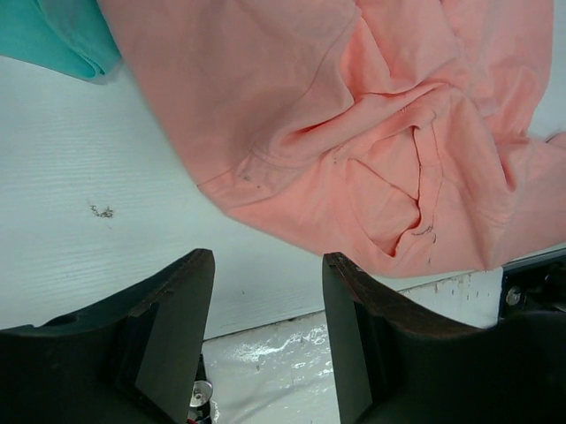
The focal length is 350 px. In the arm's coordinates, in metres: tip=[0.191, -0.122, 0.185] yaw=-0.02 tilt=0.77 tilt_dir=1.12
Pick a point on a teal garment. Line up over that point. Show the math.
Teal garment: pixel (62, 35)
Where the gripper would land: (200, 200)
Offset right in the picture ≈ -0.089 m
Offset up in the picture ≈ 0.116 m
Picture right, in the arm's axes = (cos(yaw), sin(yaw)) = (cos(-0.02), sin(-0.02)) = (1.000, -0.020)
Picture up, in the arm's axes = (-sin(yaw), cos(yaw)) = (0.020, 1.000)
Move = offset right * picture right + offset up * picture up = -0.089 * (1.000, -0.020) + 0.116 * (0.020, 1.000) = (-0.087, 0.118) m
New position = tip + move = (0.191, -0.122) + (-0.087, 0.118) = (0.104, -0.004) m
Distance to move = sqrt((-0.087)^2 + 0.118^2) = 0.147 m
Lined up already (within 0.02 m)? 0.147 >= 0.02, so no
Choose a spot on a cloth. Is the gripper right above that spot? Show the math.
Cloth: pixel (356, 128)
Where the gripper would land: (200, 200)
Offset right in the picture ≈ 0.126 m
Offset up in the picture ≈ 0.063 m
Picture right, in the arm's axes = (cos(yaw), sin(yaw)) = (cos(-0.02), sin(-0.02)) = (1.000, -0.020)
Picture up, in the arm's axes = (-sin(yaw), cos(yaw)) = (0.020, 1.000)
Move = offset right * picture right + offset up * picture up = 0.126 * (1.000, -0.020) + 0.063 * (0.020, 1.000) = (0.127, 0.060) m
New position = tip + move = (0.191, -0.122) + (0.127, 0.060) = (0.318, -0.062) m
Distance to move = sqrt(0.127^2 + 0.060^2) = 0.140 m
Lined up (within 0.02 m)? 0.140 >= 0.02, so no
